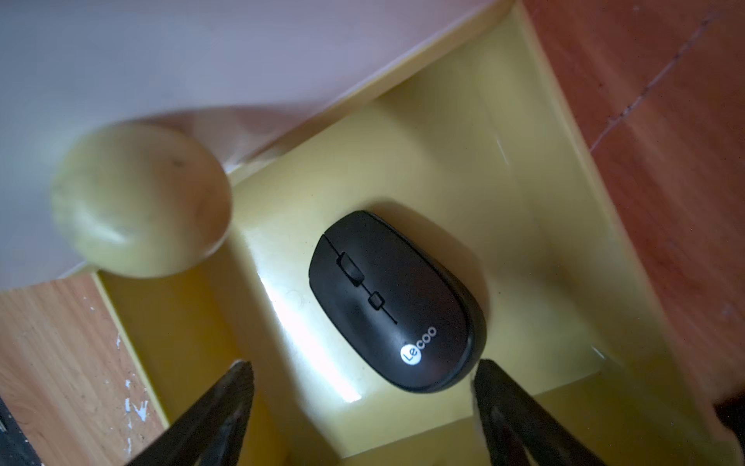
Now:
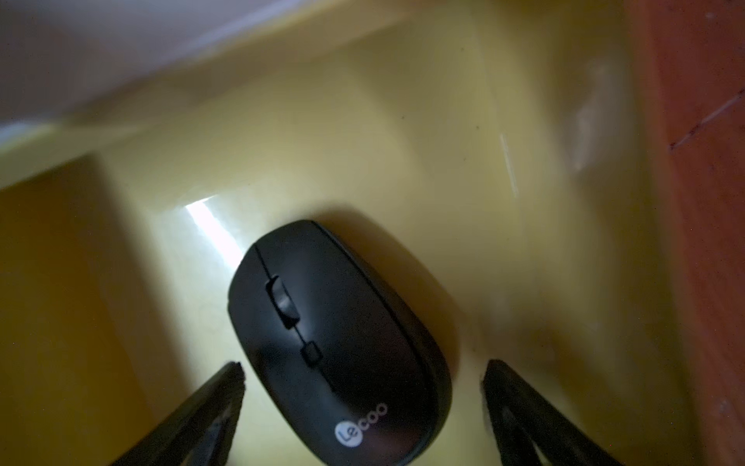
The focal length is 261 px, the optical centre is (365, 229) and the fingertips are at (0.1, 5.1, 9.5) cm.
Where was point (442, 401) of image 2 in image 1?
[476, 324]
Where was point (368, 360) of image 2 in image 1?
[417, 298]
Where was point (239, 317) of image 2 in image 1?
[318, 288]
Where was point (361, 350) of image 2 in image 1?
[411, 292]
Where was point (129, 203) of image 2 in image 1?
[230, 225]
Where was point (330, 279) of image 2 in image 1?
[382, 246]
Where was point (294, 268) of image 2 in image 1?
[355, 244]
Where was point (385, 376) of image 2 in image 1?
[431, 308]
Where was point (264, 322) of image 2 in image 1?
[337, 286]
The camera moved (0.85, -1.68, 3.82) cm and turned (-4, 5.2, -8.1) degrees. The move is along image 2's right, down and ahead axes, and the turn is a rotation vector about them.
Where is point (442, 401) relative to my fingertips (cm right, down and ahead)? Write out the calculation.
Same point in image 1: (476, 324)
Lens distortion: small
Without the rotation = (476, 324) rotated by (4, -5.2, 8.1) degrees = (435, 313)
Disparity in y = 313 - 401 = -88 px
Pixels from centre = 313 - 229 = 84 px
Depth = (focal length * move down - pixels from centre * move ahead) / disparity = (261 * (-1.68) - 84 * 3.82) / (-88) = (-438.48 - 320.88) / (-88) = -759.36 / (-88) = 8.6 cm
Right of the camera ≈ 2.5 cm
Down from the camera ≈ 5.3 cm
From the fingertips = (right, down, depth) - fingertips = (2.5, 5.3, 8.6) - (0.1, 5.1, 9.5) = (2.4, 0.2, -0.9) cm
Would closing now pinch that exact spot? maybe
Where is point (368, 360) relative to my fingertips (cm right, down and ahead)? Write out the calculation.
Same point in image 1: (417, 298)
Lens distortion: small
Without the rotation = (417, 298) rotated by (4, -5.2, 8.1) degrees = (384, 283)
Disparity in y = 283 - 360 = -77 px
Pixels from centre = 283 - 229 = 54 px
Depth = (focal length * move down - pixels from centre * move ahead) / disparity = (261 * (-1.68) - 54 * 3.82) / (-77) = (-438.48 - 206.28) / (-77) = -644.76 / (-77) = 8.4 cm
Right of the camera ≈ 0.1 cm
Down from the camera ≈ 3.9 cm
From the fingertips = (right, down, depth) - fingertips = (0.1, 3.9, 8.4) - (0.1, 5.1, 9.5) = (0.0, -1.2, -1.1) cm
Would closing now pinch that exact spot? maybe
